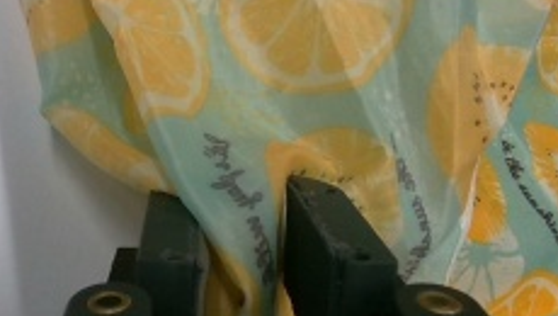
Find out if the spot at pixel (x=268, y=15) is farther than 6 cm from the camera Yep.
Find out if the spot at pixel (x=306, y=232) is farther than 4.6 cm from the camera Yep.
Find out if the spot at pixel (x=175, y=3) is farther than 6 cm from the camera Yep.
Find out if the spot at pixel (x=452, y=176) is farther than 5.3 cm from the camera Yep.
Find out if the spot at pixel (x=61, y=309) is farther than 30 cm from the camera Nope.
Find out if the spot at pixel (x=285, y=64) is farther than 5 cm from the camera Yep.
